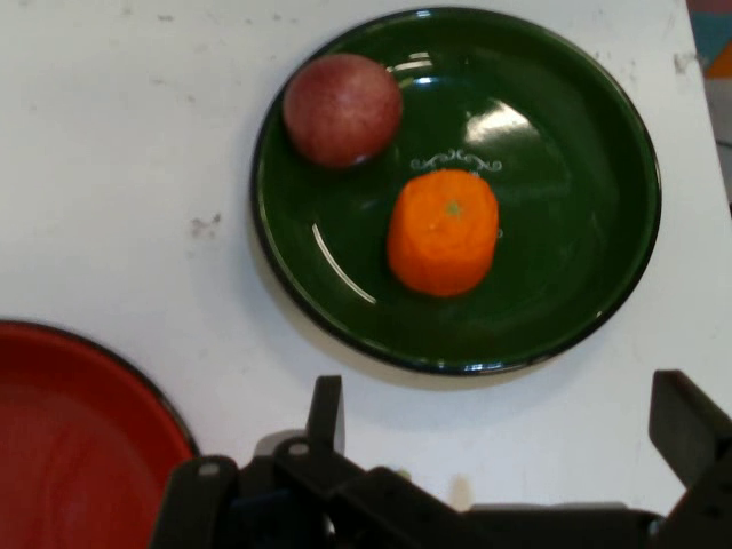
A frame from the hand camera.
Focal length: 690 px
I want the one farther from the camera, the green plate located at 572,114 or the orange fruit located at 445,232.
The green plate, it's more distant.
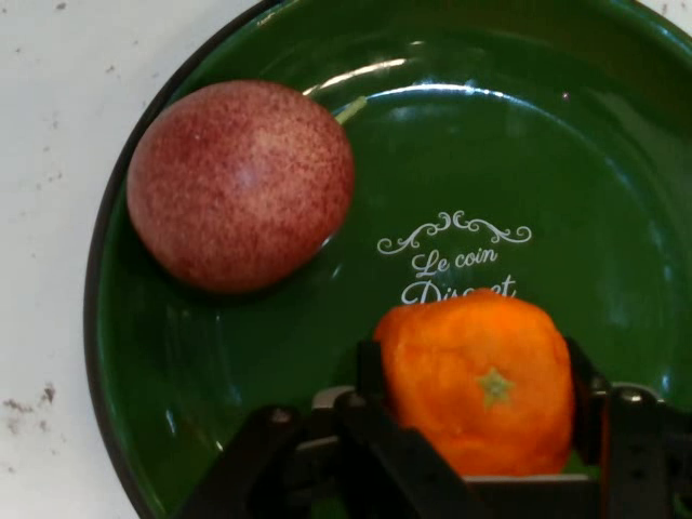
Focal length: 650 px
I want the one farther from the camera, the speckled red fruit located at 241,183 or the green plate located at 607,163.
The green plate, it's more distant.
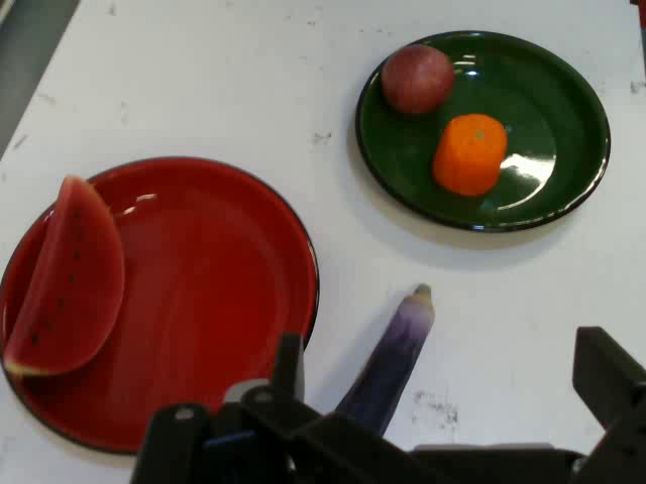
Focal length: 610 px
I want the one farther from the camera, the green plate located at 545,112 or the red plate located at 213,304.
The green plate, it's more distant.
